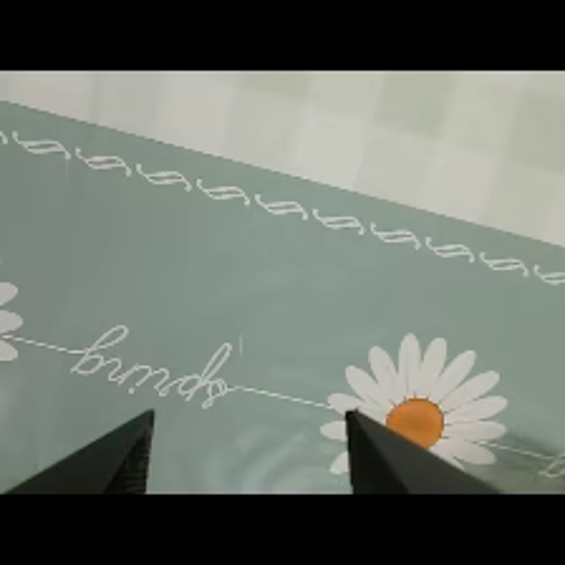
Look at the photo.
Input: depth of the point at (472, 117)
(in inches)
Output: Around 13.3 in.
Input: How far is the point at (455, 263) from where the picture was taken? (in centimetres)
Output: Roughly 36.2 cm.
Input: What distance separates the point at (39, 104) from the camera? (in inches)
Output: Close to 12.8 in.
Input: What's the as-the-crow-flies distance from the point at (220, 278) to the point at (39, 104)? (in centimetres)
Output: Around 14.2 cm.
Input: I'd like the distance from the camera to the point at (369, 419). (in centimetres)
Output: It's roughly 18.7 cm from the lens.
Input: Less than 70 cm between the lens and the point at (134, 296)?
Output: Yes
